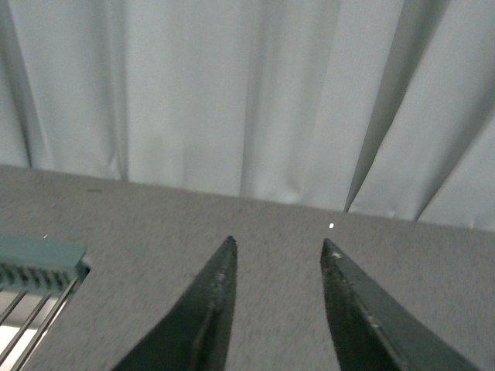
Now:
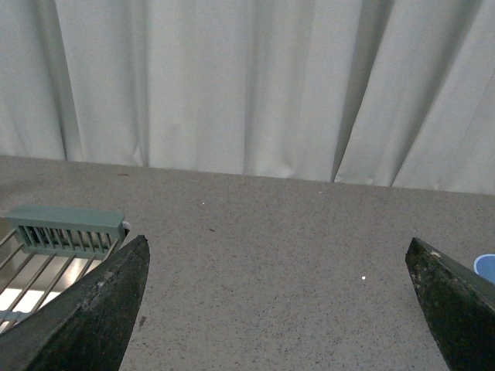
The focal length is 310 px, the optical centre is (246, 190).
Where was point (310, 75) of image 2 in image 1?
[330, 83]
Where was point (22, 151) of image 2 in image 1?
out of view
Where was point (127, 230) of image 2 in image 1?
[87, 269]
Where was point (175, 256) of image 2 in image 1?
[142, 316]
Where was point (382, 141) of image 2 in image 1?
[412, 168]
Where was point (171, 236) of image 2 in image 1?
[140, 284]
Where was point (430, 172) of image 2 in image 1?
[467, 208]
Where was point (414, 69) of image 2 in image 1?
[464, 83]
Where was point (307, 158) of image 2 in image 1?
[318, 182]
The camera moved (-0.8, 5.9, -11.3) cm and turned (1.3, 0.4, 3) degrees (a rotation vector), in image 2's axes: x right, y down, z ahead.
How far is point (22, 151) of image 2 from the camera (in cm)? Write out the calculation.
Match in image 1: out of view, so can't triangulate
Depth: about 67.9 cm
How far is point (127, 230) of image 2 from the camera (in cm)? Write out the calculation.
Match in image 1: (87, 269)
Lens distortion: small
Without the rotation = (87, 269) rotated by (-1.3, -0.4, -3) degrees = (88, 285)
Disparity in y = 285 - 230 = 55 px
Pixels from centre = 285 - 190 = 95 px
Depth = (focal length * move down - pixels from centre * move ahead) / disparity = (310 * 5.9 - 95 * (-11.3)) / 55 = (1829 - (-1073.5)) / 55 = 2902.5 / 55 = 52.8 cm
